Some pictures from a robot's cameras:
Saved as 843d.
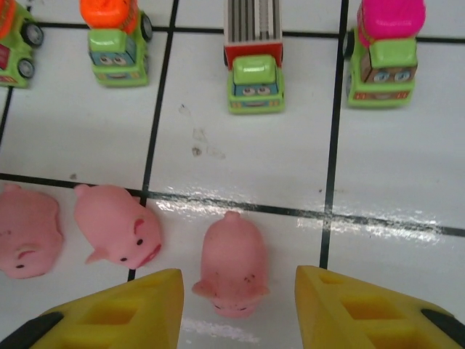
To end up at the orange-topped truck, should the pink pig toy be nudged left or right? left
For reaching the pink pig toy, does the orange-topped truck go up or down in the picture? down
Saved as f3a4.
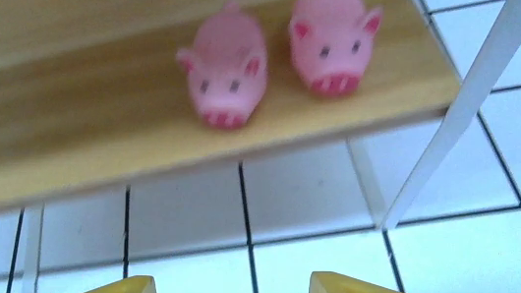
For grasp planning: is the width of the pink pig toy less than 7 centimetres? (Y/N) Y
